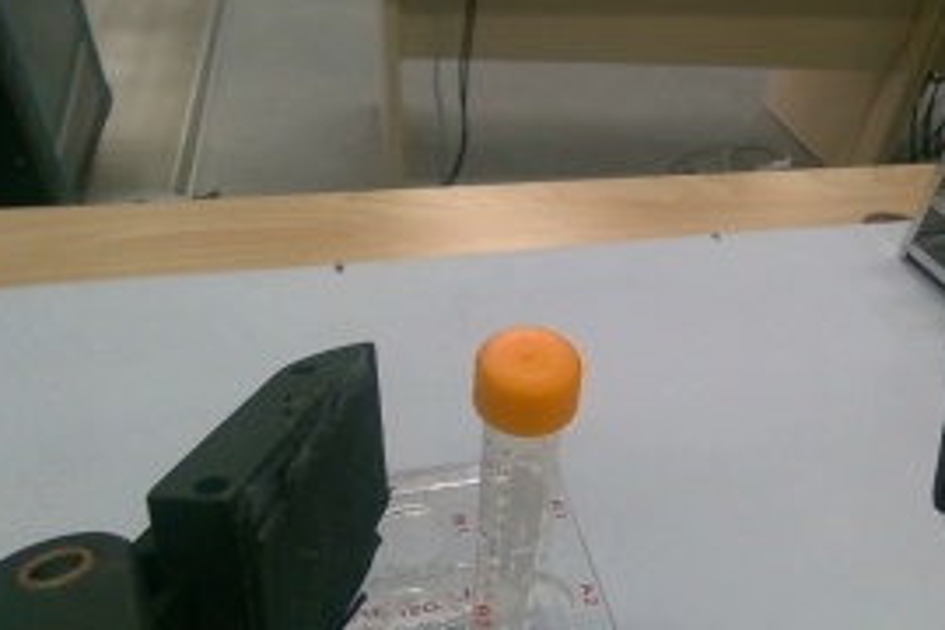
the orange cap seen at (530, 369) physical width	1.9 centimeters
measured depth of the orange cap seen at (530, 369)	14.4 centimeters
